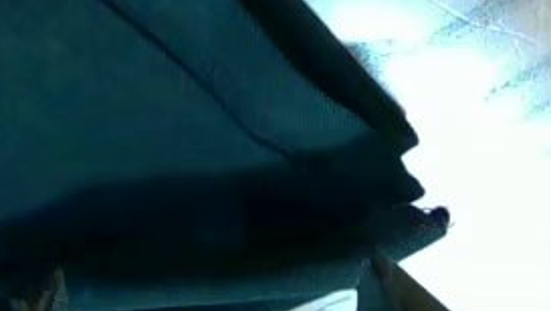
the spot at x=49, y=202 distance from lens: 0.184 metres
the spot at x=513, y=77 distance from lens: 0.181 metres
the spot at x=235, y=168 distance from lens: 0.182 metres
the spot at x=477, y=110 distance from lens: 0.186 metres
the spot at x=499, y=73 distance from lens: 0.180 metres
the spot at x=404, y=134 distance from lens: 0.187 metres
the spot at x=11, y=67 distance from lens: 0.157 metres
